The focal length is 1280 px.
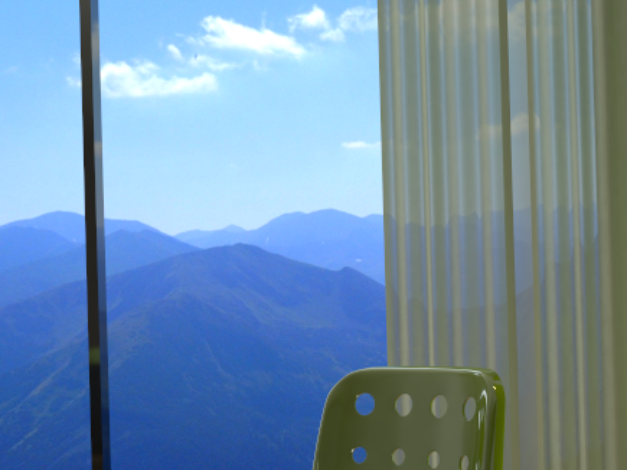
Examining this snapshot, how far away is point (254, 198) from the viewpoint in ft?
35.6

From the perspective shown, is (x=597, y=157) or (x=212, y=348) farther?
(x=212, y=348)

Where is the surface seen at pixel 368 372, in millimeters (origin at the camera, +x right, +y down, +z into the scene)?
(114, 288, 2660)

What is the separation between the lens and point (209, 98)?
35.8 feet

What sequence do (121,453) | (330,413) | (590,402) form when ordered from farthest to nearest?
(121,453), (590,402), (330,413)

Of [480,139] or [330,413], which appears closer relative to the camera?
[330,413]

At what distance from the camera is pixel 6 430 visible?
10533 mm

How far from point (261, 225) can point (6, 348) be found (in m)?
2.37

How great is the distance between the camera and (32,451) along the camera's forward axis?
34.7ft

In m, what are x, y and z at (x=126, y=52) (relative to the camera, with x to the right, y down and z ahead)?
(-1.59, -1.54, 10.92)

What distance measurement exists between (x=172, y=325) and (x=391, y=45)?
21.8 ft

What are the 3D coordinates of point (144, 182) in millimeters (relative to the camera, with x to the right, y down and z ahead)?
(-1433, -444, 10866)

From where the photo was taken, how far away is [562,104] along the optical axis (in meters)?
4.37

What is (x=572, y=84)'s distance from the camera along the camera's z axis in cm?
435

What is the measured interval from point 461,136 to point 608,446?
1156 mm

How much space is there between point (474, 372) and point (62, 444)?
8658 millimetres

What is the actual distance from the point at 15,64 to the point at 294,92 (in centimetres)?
236

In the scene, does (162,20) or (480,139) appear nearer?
(480,139)

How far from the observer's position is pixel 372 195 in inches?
424

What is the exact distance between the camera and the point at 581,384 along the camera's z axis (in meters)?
4.30

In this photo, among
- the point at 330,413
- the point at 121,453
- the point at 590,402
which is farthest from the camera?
the point at 121,453

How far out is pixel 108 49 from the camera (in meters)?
10.9

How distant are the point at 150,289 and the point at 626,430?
22.9 feet
